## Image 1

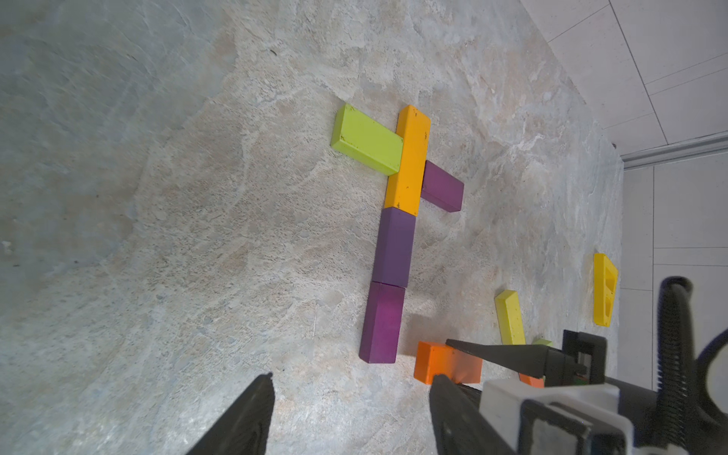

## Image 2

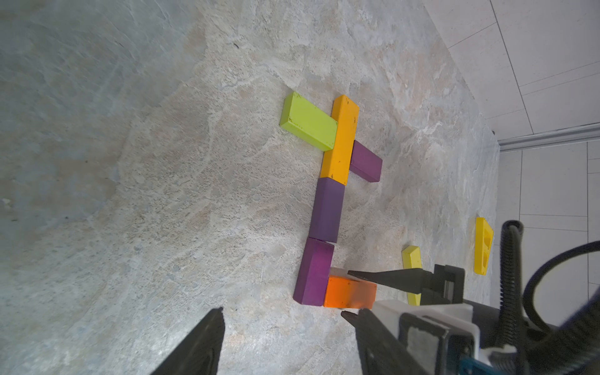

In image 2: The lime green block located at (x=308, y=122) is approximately 3cm in width.
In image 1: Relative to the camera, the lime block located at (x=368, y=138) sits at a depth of 20cm.
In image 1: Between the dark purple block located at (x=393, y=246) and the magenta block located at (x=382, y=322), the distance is 6cm.
